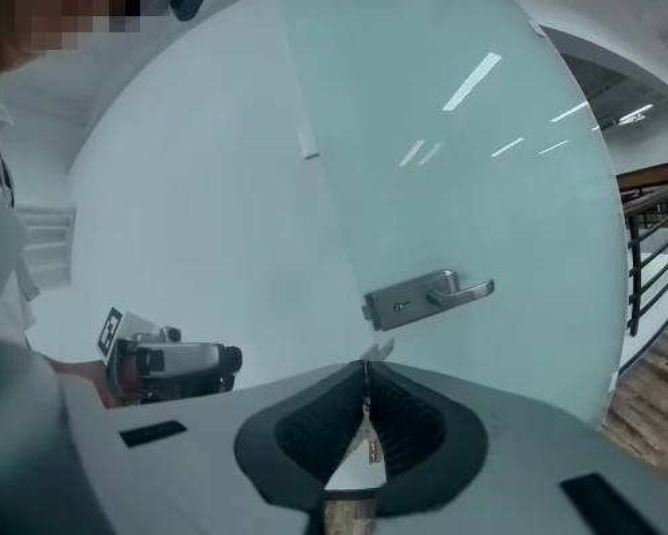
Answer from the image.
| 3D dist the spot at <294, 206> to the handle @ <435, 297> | 30.5 centimetres |
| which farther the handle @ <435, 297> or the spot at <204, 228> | the spot at <204, 228> |
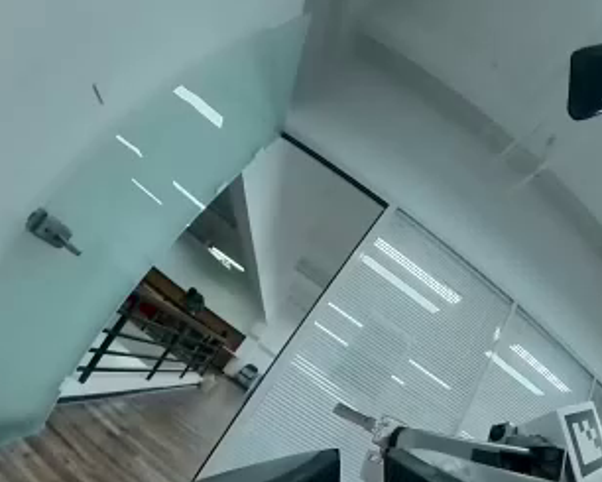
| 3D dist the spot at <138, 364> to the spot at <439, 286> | 293.9 centimetres |
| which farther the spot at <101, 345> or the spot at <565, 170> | the spot at <101, 345> |
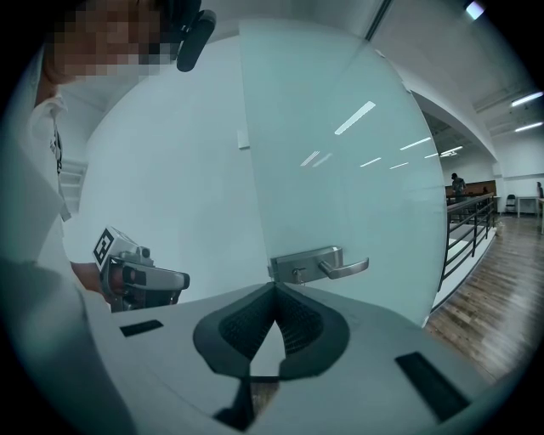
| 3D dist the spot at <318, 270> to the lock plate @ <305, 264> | 3.8 centimetres |
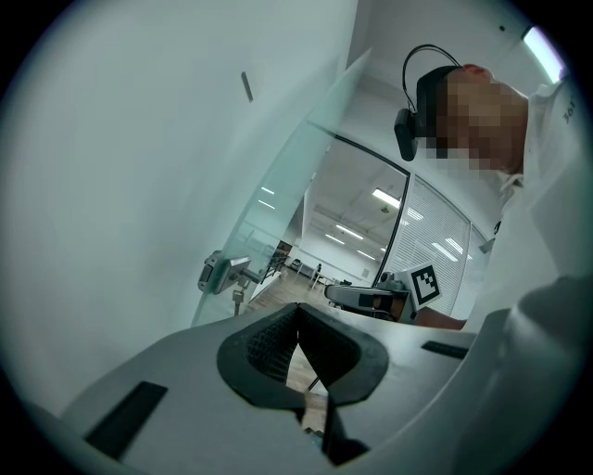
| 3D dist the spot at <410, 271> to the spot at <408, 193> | 119.6 centimetres |
